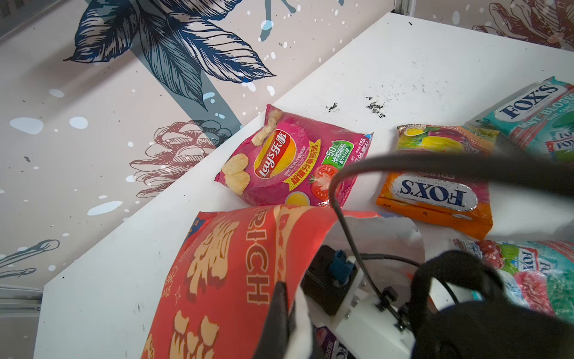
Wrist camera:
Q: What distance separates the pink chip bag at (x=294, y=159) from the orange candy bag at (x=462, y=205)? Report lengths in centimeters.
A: 24.4 centimeters.
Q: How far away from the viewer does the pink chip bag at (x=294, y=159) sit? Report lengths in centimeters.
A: 35.4 centimeters.
